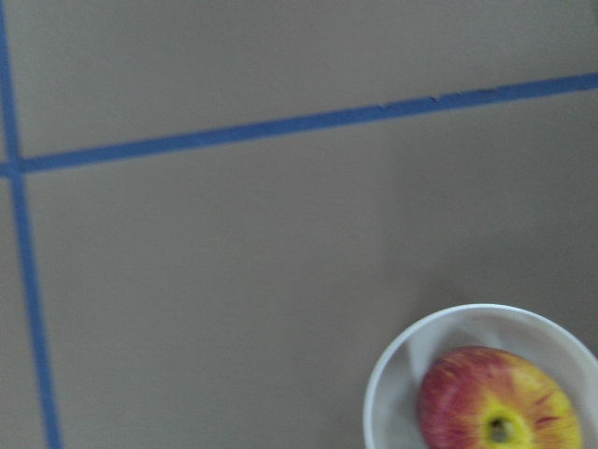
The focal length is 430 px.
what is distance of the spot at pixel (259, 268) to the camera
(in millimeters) 265
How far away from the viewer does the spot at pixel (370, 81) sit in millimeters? 268
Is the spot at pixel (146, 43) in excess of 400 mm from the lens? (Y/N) N.
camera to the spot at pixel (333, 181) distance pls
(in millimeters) 265
